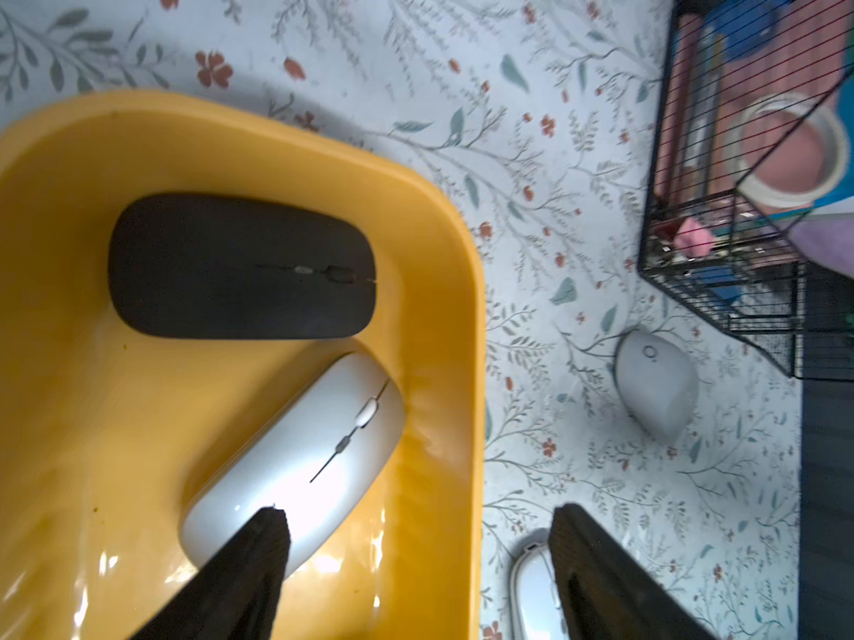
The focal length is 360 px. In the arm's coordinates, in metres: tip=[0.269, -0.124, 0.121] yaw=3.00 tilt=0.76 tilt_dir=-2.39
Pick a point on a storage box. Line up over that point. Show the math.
Storage box: pixel (13, 387)
Where the gripper would land: (328, 455)
Offset right in the image ≈ -0.098 m
Offset up in the image ≈ 0.034 m
Image right, in the arm's axes = (cos(yaw), sin(yaw)) = (cos(3.00), sin(3.00)) = (-0.990, 0.141)
Image up, in the arm's axes = (-sin(yaw), cos(yaw)) = (-0.141, -0.990)
Move = offset right · image right + offset up · image up = -0.098 · (-0.990, 0.141) + 0.034 · (-0.141, -0.990) = (0.092, -0.047) m
Target = tip + move = (0.269, -0.124) + (0.092, -0.047) = (0.361, -0.171) m
Length of the move = √(0.092² + (-0.047)²) = 0.103 m
Lined up before the move (within 0.02 m)? 0.103 ≥ 0.02, so no
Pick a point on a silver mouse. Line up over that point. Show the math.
Silver mouse: pixel (302, 459)
Where the gripper would land: (328, 455)
Offset right in the image ≈ -0.011 m
Offset up in the image ≈ 0.000 m
Image right, in the arm's axes = (cos(yaw), sin(yaw)) = (cos(3.00), sin(3.00)) = (-0.990, 0.141)
Image up, in the arm's axes = (-sin(yaw), cos(yaw)) = (-0.141, -0.990)
Move = offset right · image right + offset up · image up = -0.011 · (-0.990, 0.141) + 0.000 · (-0.141, -0.990) = (0.011, -0.002) m
Target = tip + move = (0.269, -0.124) + (0.011, -0.002) = (0.280, -0.126) m
Length of the move = √(0.011² + (-0.002)²) = 0.011 m
Lined up before the move (within 0.02 m)? 0.011 < 0.02, so yes
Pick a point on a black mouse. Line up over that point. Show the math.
Black mouse: pixel (234, 266)
Where the gripper would land: (328, 455)
Offset right in the image ≈ -0.040 m
Offset up in the image ≈ 0.076 m
Image right, in the arm's axes = (cos(yaw), sin(yaw)) = (cos(3.00), sin(3.00)) = (-0.990, 0.141)
Image up, in the arm's axes = (-sin(yaw), cos(yaw)) = (-0.141, -0.990)
Move = offset right · image right + offset up · image up = -0.040 · (-0.990, 0.141) + 0.076 · (-0.141, -0.990) = (0.029, -0.081) m
Target = tip + move = (0.269, -0.124) + (0.029, -0.081) = (0.298, -0.205) m
Length of the move = √(0.029² + (-0.081)²) = 0.086 m
Lined up before the move (within 0.02 m)? 0.086 ≥ 0.02, so no
